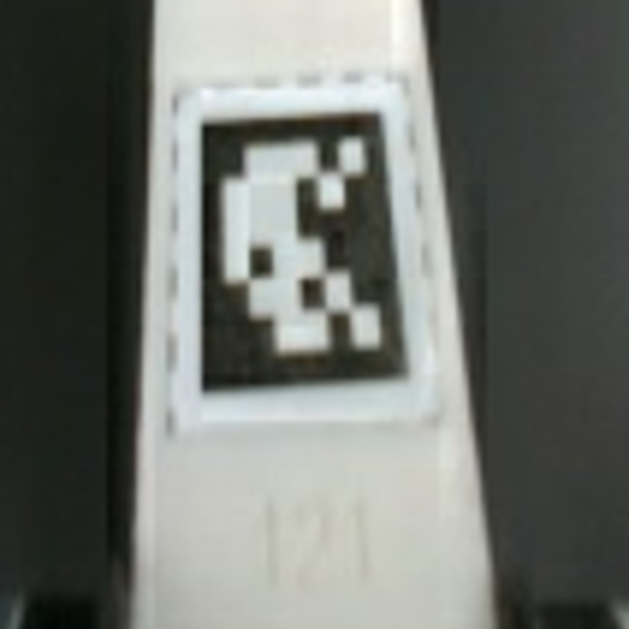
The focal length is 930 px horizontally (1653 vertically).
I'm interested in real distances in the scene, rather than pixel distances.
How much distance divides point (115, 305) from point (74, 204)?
0.047ft

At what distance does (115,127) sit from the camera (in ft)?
0.616

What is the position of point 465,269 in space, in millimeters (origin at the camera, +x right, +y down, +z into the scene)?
(31, -5, 192)

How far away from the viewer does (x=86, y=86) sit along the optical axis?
0.188 meters

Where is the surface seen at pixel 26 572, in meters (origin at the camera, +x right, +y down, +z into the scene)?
(-0.055, 0.028, 0.180)

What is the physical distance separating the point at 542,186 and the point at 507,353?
21 millimetres

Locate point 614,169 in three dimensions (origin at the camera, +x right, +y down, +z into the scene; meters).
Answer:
(0.061, -0.017, 0.196)

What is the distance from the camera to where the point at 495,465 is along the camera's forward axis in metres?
0.189

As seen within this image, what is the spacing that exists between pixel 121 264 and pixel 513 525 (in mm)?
82

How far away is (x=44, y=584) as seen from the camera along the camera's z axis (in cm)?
18.0

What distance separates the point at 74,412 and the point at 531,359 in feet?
0.298

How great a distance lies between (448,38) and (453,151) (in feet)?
0.045

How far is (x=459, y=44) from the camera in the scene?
0.195 meters

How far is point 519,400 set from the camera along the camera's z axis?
0.190m

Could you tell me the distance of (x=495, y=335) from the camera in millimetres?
191

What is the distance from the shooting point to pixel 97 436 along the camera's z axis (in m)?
0.183

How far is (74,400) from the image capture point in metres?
0.183
